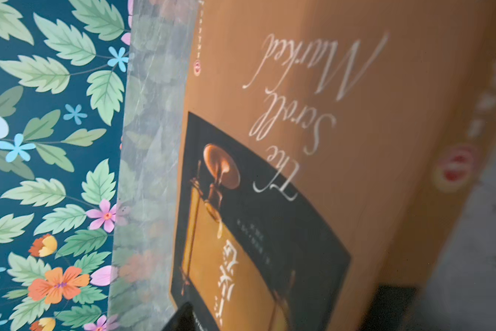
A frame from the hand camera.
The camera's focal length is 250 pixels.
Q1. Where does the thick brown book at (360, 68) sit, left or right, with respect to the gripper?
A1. right

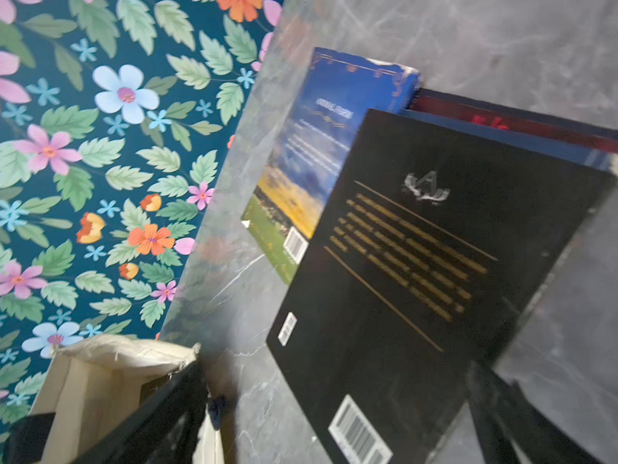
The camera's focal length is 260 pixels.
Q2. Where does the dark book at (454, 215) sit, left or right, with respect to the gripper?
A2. right

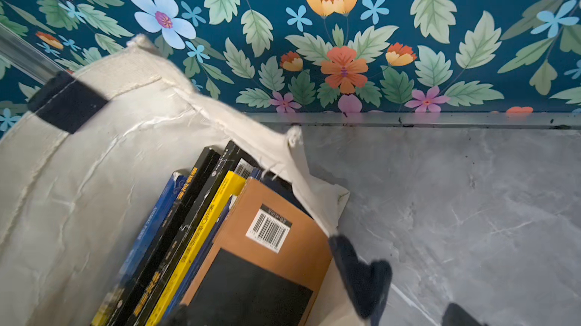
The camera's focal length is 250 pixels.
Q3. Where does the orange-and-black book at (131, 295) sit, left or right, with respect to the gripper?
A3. left

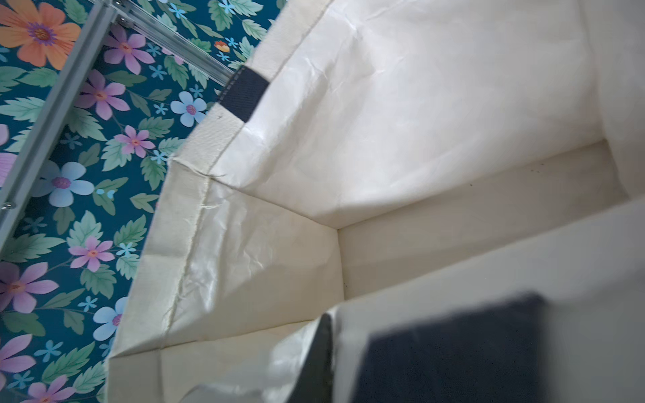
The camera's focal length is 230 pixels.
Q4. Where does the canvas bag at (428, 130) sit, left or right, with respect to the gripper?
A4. right

